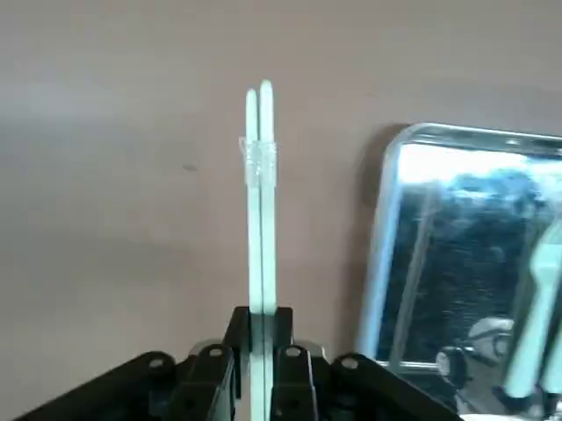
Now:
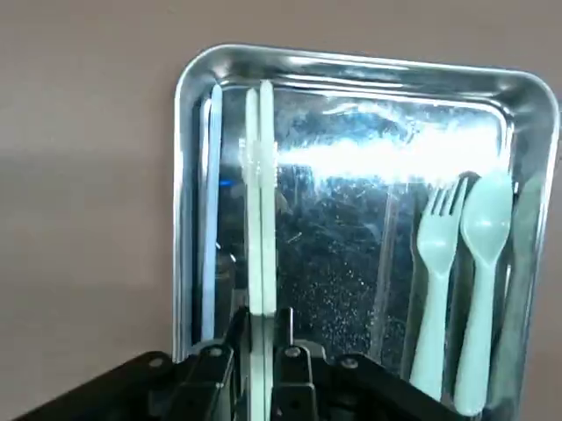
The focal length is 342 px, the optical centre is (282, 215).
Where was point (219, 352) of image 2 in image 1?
on the gripper
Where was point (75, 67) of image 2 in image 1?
[307, 126]
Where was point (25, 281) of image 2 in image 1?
hidden
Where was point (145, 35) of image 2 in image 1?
[357, 105]
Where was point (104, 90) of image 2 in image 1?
[325, 143]
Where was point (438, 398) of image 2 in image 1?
[532, 374]
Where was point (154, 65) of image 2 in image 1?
[361, 126]
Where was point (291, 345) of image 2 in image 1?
on the gripper
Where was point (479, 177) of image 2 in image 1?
out of view
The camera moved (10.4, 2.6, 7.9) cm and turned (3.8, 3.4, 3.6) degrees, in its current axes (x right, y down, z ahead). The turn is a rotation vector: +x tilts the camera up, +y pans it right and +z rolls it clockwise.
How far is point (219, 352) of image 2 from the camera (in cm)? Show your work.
Match in image 1: it moves with the camera, so can't triangulate
Estimated depth ≈ 10.9 cm
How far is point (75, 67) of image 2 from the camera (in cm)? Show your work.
Match in image 1: (307, 126)
Lens distortion: small
Corrected for the turn = (307, 126) rotated by (-3.8, -3.4, -3.6) degrees = (282, 149)
Parallax in x = 282 − 75 = 207 px
Pixels from centre = 282 − 282 = 0 px
Depth = (focal length × move right − pixels from centre × move ahead) / parallax = (342 × 10.4 − 0 × 7.9) / 207 = (3556.8 − 0) / 207 = 3556.8 / 207 = 17.2 cm
